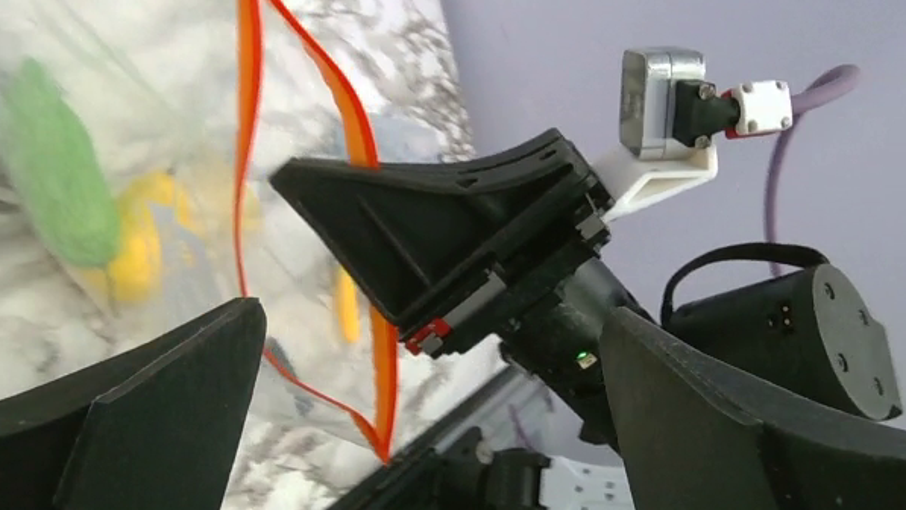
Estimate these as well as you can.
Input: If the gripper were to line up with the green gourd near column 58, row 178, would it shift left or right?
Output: left
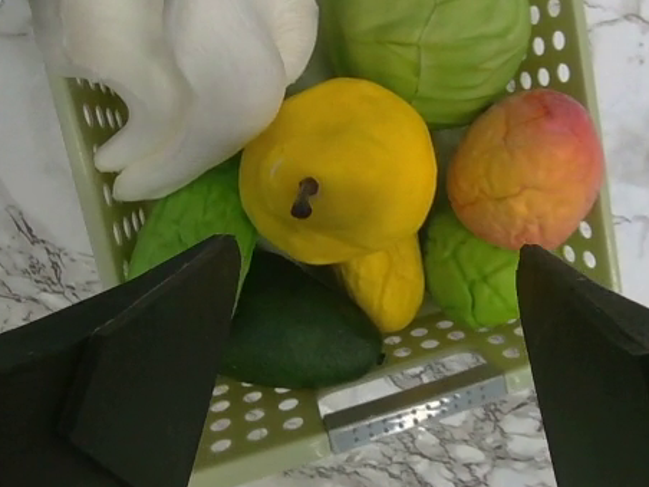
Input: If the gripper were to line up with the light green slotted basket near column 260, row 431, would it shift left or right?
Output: left
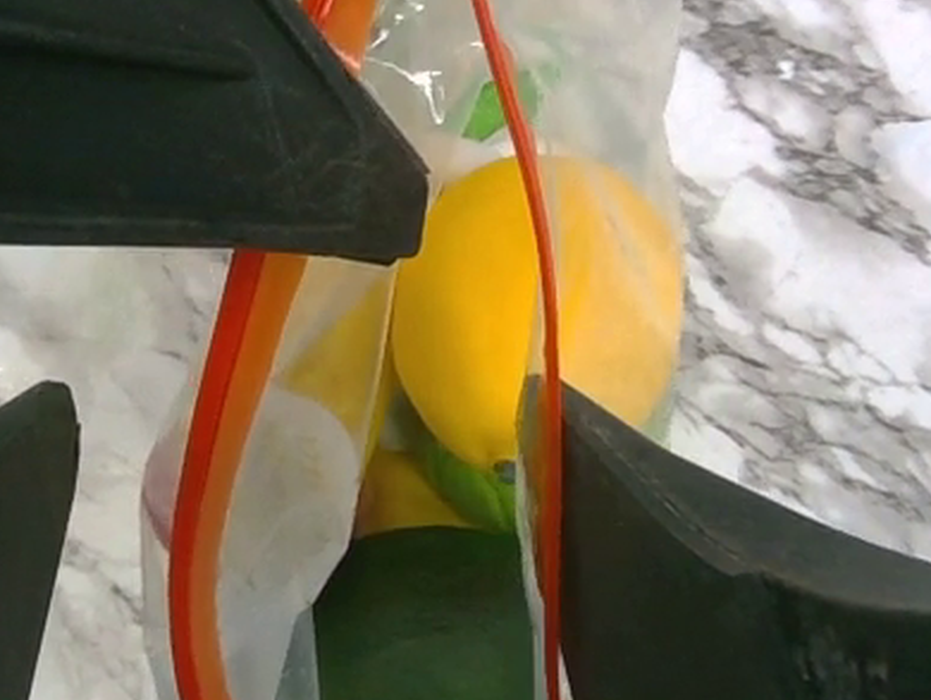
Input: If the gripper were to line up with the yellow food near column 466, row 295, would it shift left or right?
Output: right
